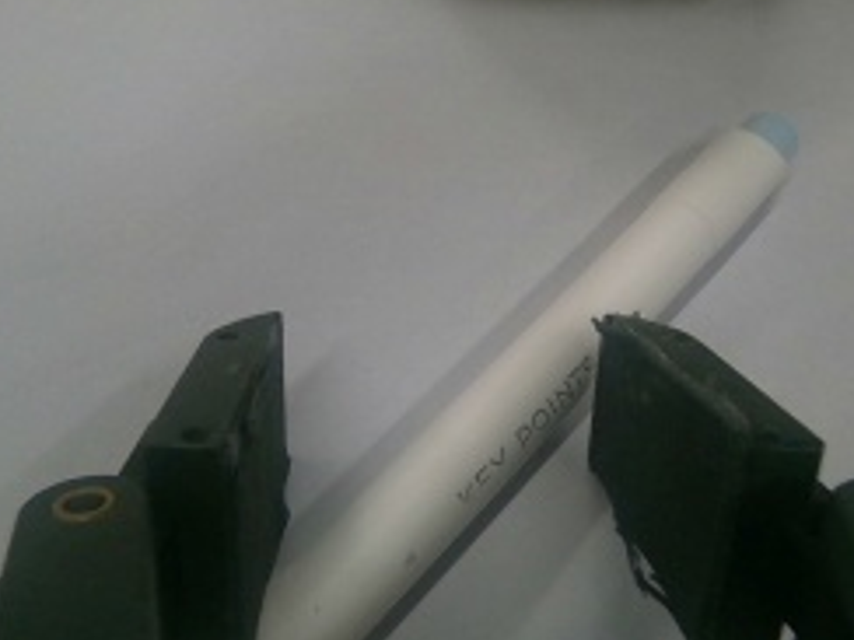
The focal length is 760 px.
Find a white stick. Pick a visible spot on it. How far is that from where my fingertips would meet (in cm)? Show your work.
Where the fingertips would meet: pixel (432, 377), depth ≈ 11.2 cm
White stick: pixel (351, 575), depth ≈ 9.3 cm
Ahead = object depth − fingertip depth = 9.3 − 11.2 = -1.9 cm
Right of the fingertips ≈ -1.1 cm
Down from the fingertips ≈ 2.4 cm
Total distance = √(ahead² + right² + down²) = √((-1.9)² + (-1.1)² + 2.4²) = 3.3 cm
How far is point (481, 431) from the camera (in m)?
0.102
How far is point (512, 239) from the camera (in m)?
0.128
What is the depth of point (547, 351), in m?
0.099
